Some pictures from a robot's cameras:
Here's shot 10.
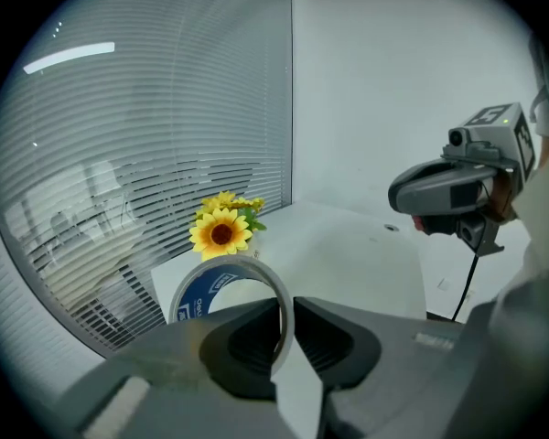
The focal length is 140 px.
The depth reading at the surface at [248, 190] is 56.3 centimetres.
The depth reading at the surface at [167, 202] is 34.1 centimetres.
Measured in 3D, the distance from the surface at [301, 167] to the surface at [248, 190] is 34.5 centimetres.
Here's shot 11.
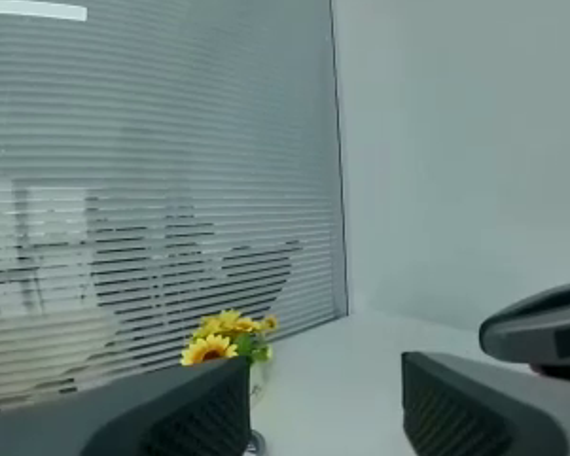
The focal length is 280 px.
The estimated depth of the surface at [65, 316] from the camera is 52.8 centimetres.
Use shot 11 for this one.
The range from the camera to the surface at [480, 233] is 65.7 centimetres.
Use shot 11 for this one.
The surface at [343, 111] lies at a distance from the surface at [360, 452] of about 97.4 centimetres.
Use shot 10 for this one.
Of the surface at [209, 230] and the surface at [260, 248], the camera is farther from the surface at [260, 248].
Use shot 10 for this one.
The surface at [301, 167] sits 72.6 centimetres from the camera.
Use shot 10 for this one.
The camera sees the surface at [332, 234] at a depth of 44.1 centimetres.
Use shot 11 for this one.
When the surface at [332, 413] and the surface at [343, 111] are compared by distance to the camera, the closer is the surface at [332, 413].
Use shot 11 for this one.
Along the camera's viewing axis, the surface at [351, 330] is 82.7 centimetres out.
